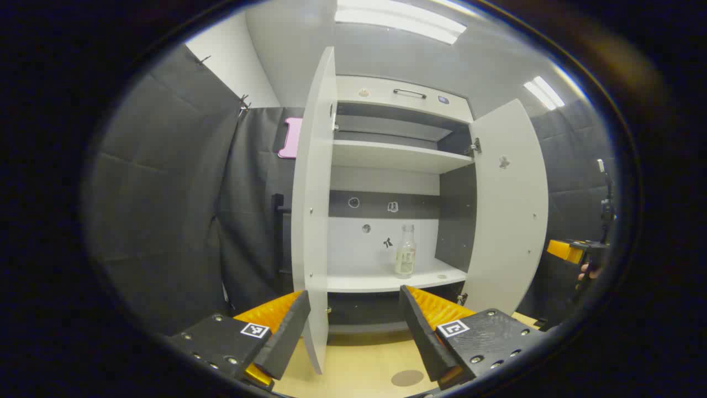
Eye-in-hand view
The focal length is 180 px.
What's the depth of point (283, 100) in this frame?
roughly 93.0in

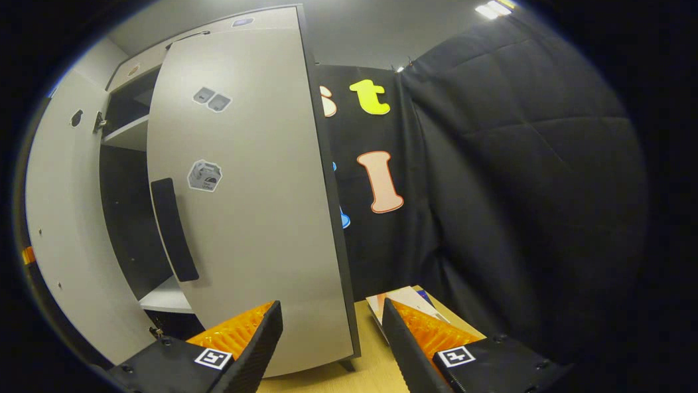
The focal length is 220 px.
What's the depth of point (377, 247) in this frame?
roughly 36.4in

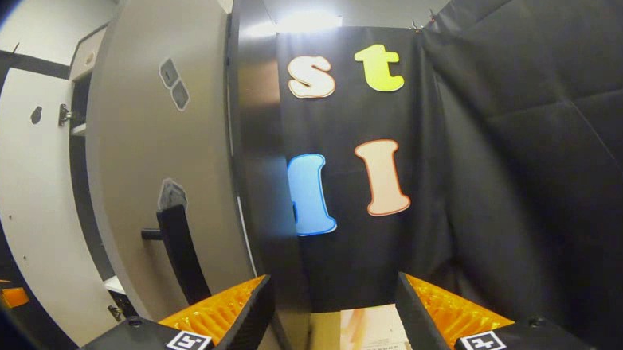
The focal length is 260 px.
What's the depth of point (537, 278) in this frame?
roughly 17.1in

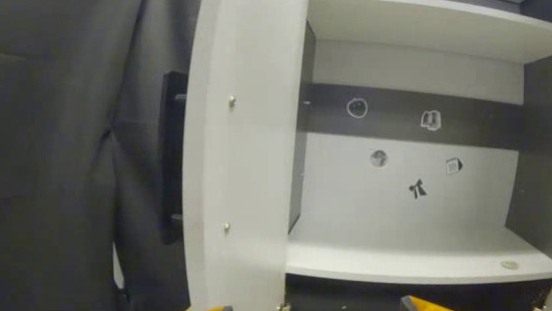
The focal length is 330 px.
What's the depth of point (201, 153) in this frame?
roughly 7.3in

